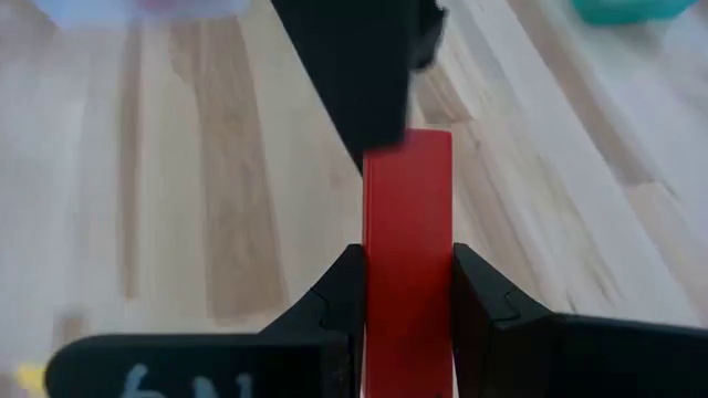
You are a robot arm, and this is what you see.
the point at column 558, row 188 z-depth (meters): 0.274
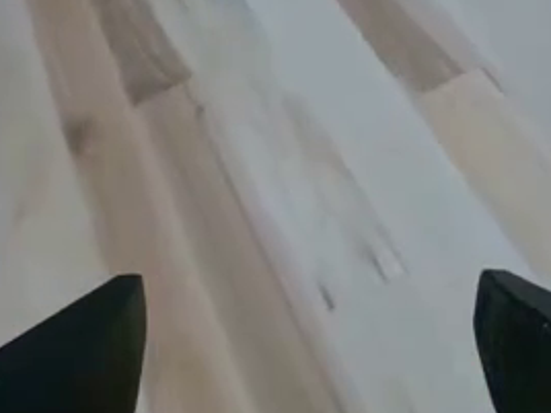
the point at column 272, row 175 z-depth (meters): 0.339
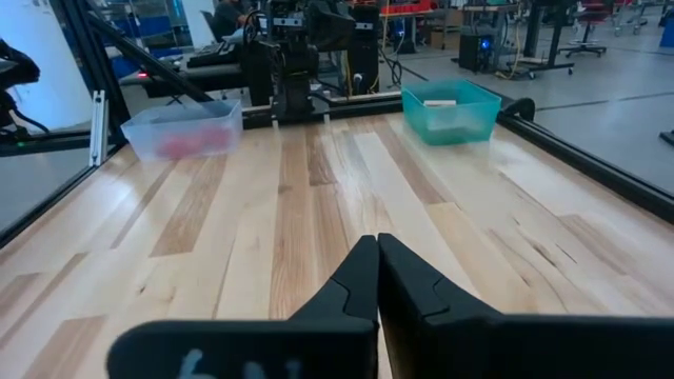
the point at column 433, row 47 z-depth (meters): 5.728
